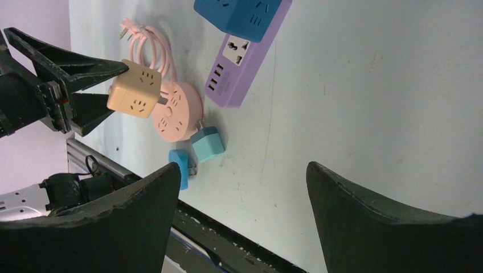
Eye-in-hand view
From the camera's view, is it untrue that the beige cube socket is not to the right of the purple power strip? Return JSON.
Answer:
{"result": "no"}
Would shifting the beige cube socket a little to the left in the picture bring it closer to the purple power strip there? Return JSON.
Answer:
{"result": "no"}
